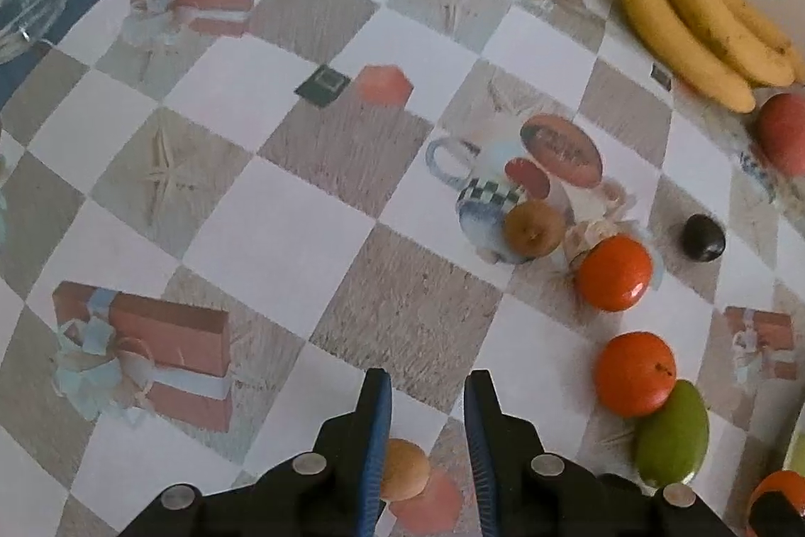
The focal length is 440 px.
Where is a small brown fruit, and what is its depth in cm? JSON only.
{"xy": [535, 226], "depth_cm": 18.7}
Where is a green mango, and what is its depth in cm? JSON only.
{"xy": [672, 441], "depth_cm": 16.7}
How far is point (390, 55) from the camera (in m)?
0.221
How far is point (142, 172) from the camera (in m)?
0.175
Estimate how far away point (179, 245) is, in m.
0.171
